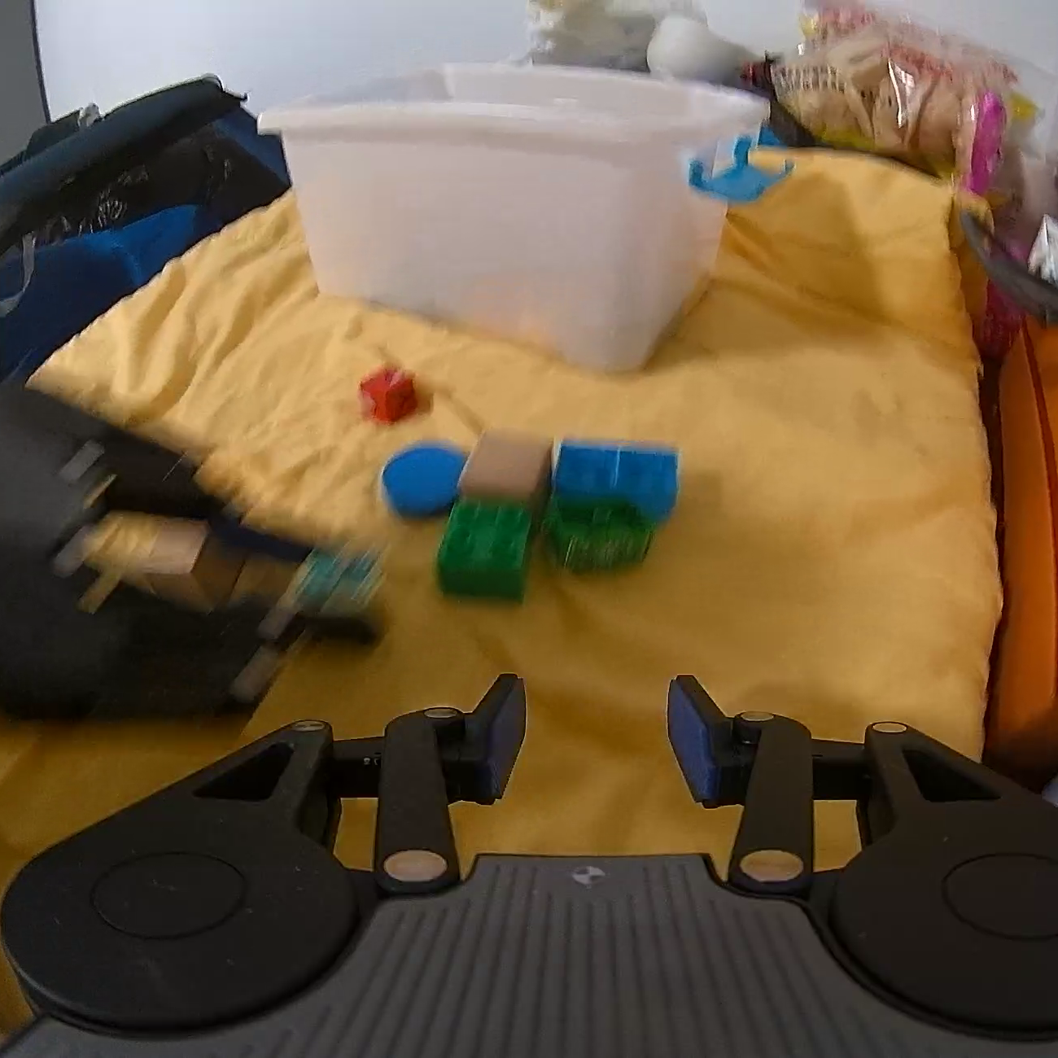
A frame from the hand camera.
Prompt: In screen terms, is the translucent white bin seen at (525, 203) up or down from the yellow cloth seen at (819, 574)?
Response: Up.

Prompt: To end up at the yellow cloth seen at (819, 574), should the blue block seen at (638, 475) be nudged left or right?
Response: Right.

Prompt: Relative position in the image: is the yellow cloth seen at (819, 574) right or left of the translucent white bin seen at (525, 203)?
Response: Right.

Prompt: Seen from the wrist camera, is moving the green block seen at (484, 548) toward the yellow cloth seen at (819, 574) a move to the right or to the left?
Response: Right.

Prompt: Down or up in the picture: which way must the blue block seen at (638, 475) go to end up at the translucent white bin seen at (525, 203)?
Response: Up.

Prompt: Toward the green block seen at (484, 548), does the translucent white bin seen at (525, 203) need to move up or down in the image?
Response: Down.

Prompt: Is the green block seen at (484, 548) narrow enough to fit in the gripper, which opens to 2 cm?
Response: No.

